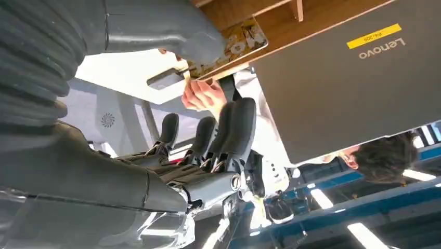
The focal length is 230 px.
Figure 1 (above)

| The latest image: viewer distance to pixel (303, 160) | 33 centimetres. |
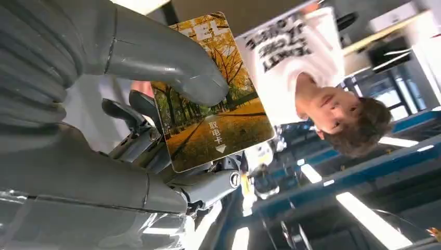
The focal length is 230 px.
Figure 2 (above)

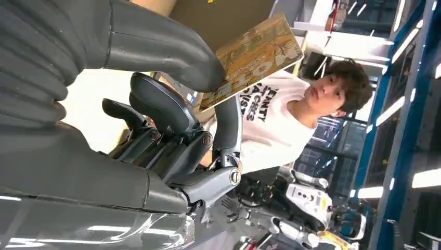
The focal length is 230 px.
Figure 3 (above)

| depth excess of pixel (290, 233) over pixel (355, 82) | 89 centimetres. |
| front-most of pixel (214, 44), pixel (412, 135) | Pixel (214, 44). |
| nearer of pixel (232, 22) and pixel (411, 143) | Pixel (232, 22). |
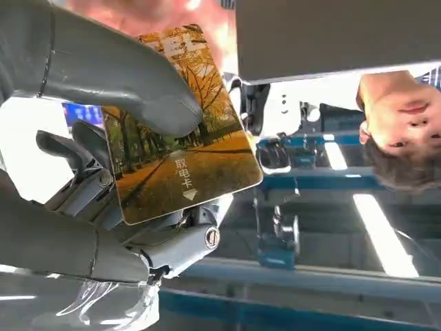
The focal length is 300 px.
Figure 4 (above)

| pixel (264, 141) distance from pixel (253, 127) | 15 centimetres. |
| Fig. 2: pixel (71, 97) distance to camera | 119 centimetres. |
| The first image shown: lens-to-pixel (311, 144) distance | 33 centimetres. |
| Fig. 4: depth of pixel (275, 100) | 181 centimetres. |
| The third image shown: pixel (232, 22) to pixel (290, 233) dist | 167 centimetres. |
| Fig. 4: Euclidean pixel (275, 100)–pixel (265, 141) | 28 centimetres. |
